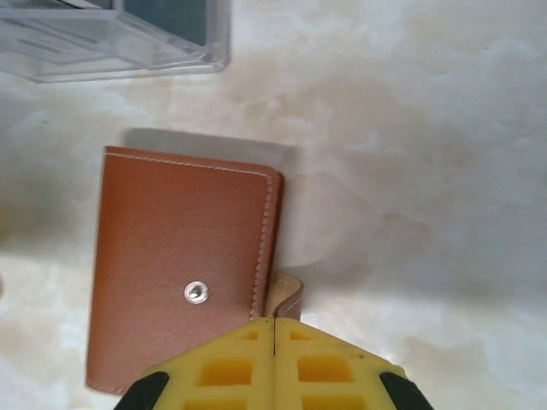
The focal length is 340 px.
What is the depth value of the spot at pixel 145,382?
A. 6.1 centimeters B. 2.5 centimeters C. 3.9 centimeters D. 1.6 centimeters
A.

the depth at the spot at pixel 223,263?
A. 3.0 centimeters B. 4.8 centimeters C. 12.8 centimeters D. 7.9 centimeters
C.

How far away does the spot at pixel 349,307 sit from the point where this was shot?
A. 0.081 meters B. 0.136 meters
B.

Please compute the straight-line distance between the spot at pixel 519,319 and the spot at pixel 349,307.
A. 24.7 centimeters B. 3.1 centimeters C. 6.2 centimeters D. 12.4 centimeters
C.

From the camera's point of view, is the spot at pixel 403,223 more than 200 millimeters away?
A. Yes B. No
B.

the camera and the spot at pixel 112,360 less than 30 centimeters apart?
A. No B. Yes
B.

